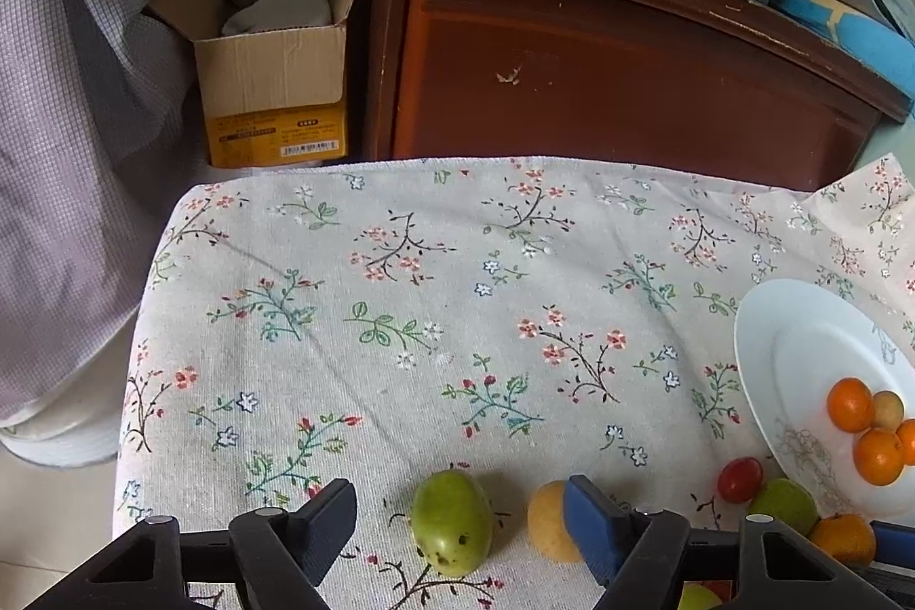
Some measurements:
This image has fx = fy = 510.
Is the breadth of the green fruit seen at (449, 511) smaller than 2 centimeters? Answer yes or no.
No
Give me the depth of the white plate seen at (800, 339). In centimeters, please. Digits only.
27.7
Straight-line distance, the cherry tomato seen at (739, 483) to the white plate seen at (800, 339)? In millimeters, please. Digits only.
144
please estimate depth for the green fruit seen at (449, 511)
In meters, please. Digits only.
0.162
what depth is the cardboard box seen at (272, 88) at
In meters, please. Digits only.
0.350
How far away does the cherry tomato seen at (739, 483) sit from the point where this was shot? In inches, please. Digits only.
7.7
